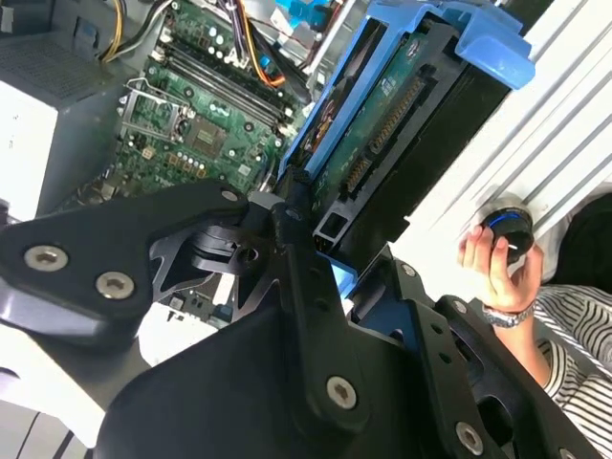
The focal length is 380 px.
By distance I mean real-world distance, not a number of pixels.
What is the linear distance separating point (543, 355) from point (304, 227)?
74.2 centimetres

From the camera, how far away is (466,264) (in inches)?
19.45

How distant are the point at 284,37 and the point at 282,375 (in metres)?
0.338

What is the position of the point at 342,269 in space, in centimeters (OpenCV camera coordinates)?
(1.3, 1.4, 12.4)

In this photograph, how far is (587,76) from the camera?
1.327ft

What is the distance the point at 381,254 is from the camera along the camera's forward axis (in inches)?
5.02

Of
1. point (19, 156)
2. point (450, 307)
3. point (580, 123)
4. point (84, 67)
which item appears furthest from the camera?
point (580, 123)

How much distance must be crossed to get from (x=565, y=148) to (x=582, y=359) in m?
0.461

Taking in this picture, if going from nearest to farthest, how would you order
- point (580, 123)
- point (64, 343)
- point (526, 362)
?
point (64, 343) < point (580, 123) < point (526, 362)

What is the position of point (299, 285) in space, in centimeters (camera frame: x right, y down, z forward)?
(-0.1, 1.3, 8.3)

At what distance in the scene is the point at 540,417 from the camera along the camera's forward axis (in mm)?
83

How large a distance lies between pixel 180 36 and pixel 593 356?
2.734ft

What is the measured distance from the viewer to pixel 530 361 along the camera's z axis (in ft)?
2.044

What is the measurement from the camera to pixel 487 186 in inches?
18.93

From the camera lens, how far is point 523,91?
16.40 inches

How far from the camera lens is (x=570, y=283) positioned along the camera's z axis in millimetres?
754

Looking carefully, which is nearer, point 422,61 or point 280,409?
point 280,409

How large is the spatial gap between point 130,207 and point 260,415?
53 mm

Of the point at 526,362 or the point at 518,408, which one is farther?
the point at 526,362

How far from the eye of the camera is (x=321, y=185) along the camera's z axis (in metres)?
0.137

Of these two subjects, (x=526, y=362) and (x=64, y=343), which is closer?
(x=64, y=343)

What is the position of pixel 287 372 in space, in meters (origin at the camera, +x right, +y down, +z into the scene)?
(-0.003, 0.026, 0.069)
